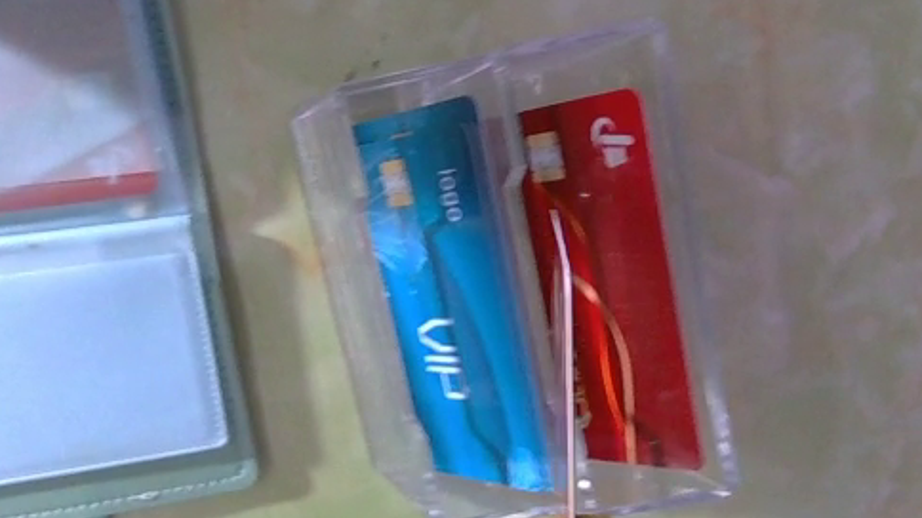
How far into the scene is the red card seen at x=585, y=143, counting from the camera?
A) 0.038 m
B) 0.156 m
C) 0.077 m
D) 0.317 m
B
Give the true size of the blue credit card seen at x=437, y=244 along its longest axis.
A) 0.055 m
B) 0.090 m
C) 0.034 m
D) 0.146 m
B
